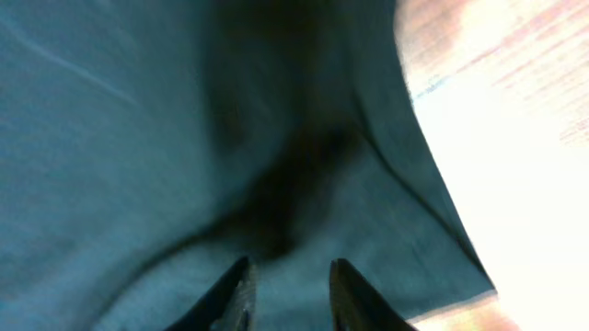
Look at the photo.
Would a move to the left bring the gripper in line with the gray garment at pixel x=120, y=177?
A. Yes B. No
A
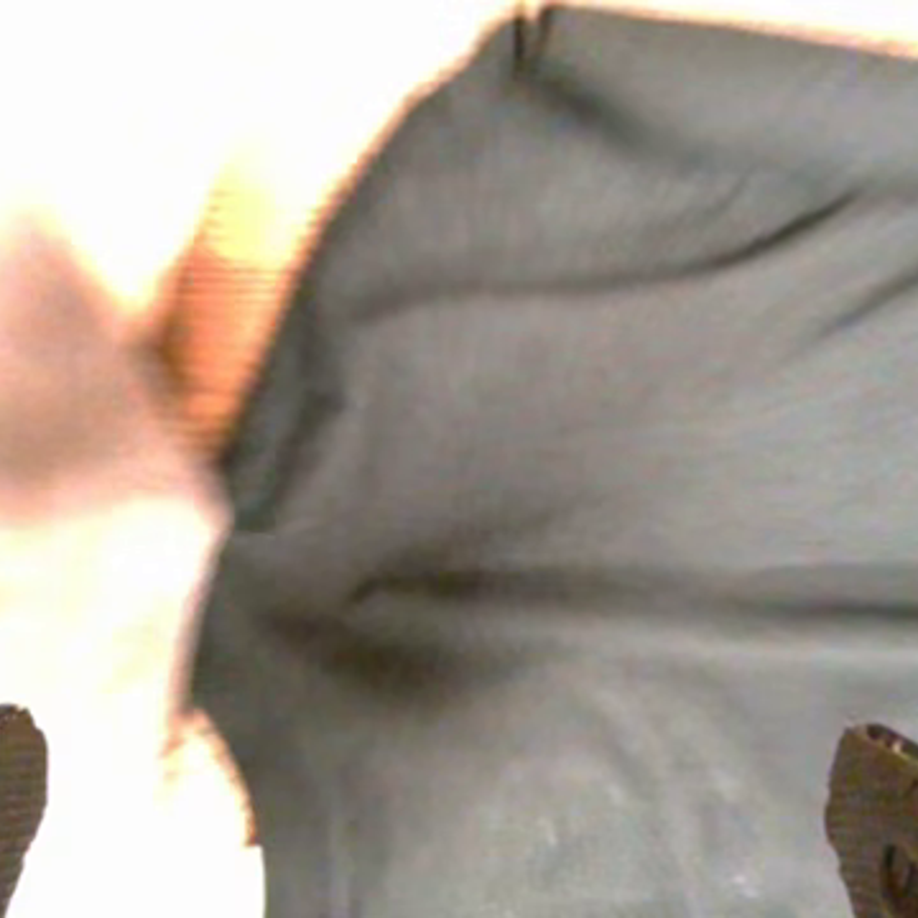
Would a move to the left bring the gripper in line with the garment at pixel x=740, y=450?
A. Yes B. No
B
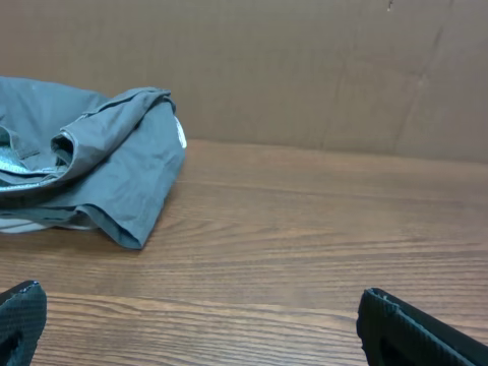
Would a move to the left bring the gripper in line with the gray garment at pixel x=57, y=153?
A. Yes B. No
A
